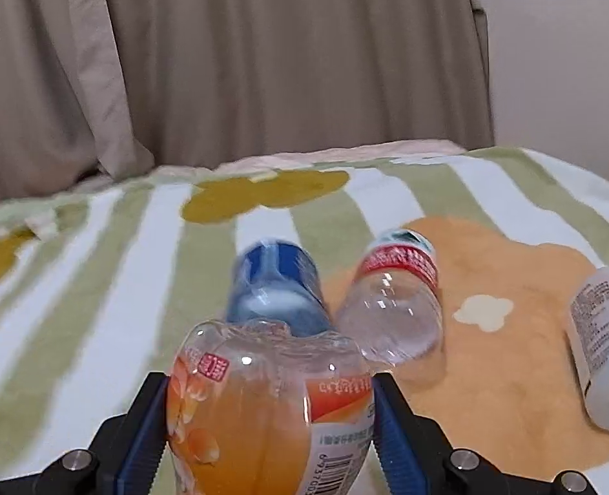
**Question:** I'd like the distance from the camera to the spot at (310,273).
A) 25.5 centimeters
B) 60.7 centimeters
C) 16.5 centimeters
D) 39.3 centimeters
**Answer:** A)

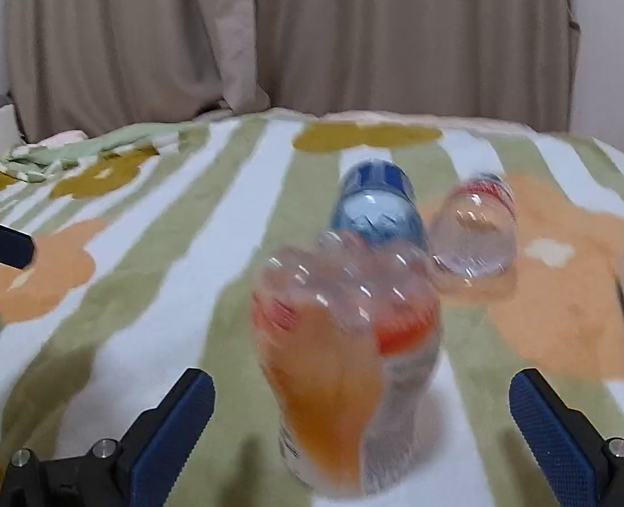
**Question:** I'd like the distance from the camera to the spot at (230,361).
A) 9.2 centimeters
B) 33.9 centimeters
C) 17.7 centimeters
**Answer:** C)

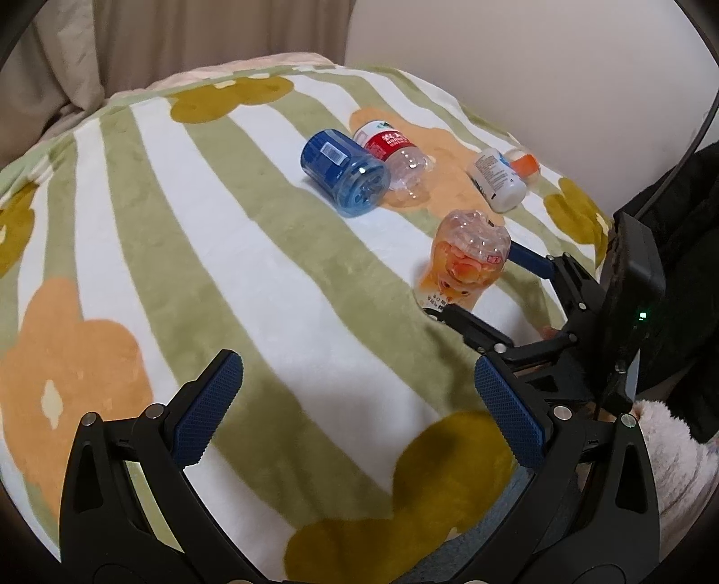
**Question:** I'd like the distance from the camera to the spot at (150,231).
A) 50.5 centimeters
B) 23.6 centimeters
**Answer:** B)

